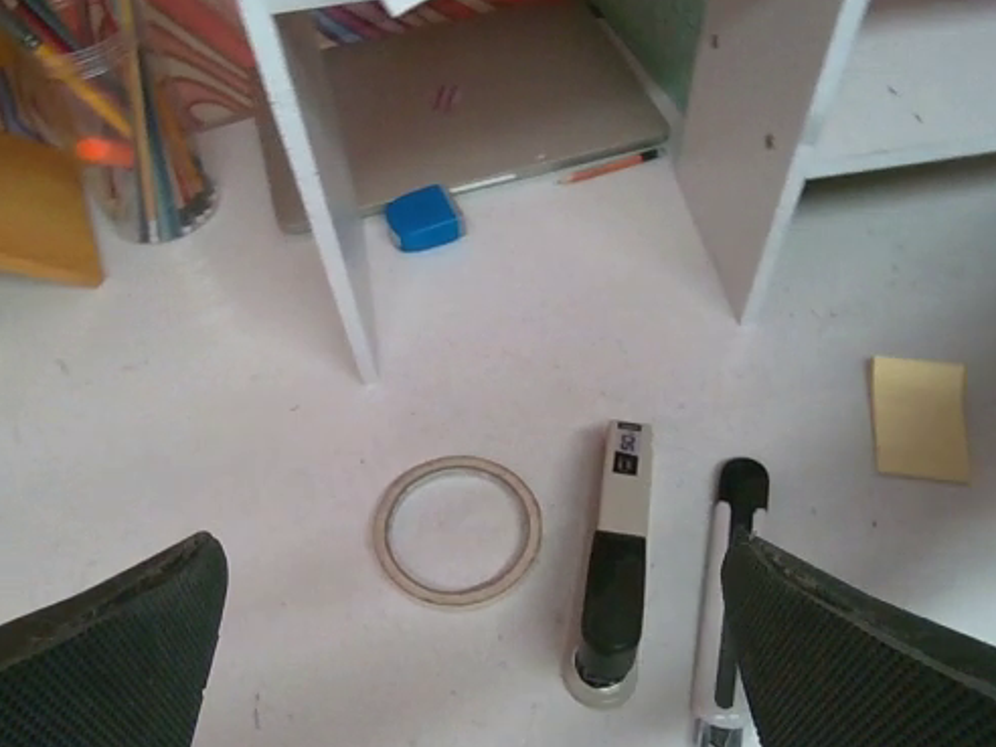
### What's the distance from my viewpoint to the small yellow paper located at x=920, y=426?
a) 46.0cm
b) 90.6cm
a) 46.0cm

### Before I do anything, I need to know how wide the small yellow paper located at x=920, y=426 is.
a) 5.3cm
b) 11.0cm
a) 5.3cm

